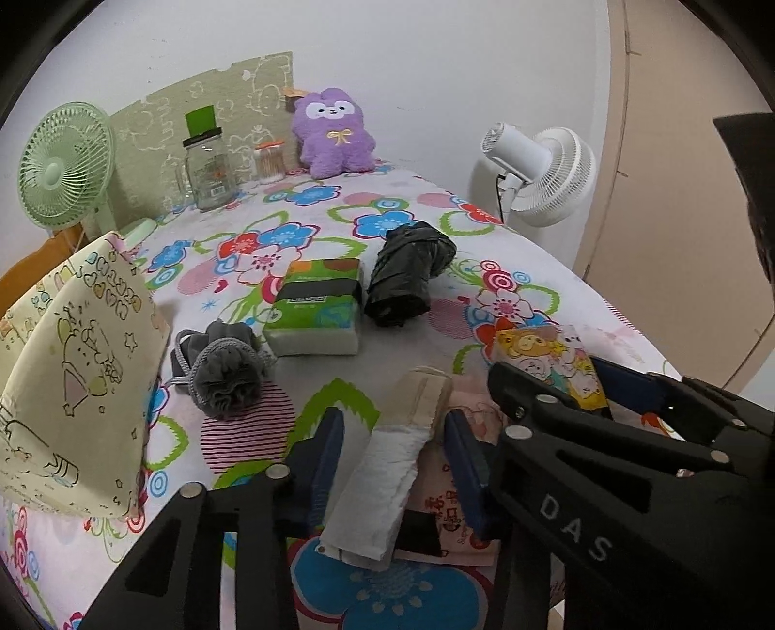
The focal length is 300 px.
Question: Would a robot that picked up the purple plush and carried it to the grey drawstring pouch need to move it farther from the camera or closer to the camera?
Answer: closer

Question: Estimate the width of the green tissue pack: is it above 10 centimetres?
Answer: no

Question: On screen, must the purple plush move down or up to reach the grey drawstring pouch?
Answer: down

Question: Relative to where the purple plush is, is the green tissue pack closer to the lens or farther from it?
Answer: closer

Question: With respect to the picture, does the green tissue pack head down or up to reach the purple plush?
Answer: up

